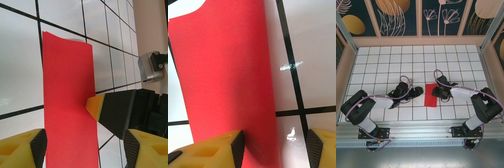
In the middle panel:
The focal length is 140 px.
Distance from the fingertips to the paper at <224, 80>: 0.055 m.
